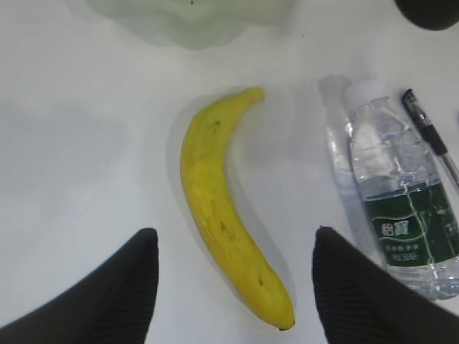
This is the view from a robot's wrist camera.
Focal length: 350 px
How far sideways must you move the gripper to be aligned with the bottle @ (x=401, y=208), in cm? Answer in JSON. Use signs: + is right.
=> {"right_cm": 12.6}
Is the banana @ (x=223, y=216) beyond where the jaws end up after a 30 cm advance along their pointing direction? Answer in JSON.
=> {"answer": false}
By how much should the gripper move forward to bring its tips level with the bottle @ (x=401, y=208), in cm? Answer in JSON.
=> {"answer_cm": 13.5}
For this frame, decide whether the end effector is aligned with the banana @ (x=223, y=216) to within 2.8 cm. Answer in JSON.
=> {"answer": false}
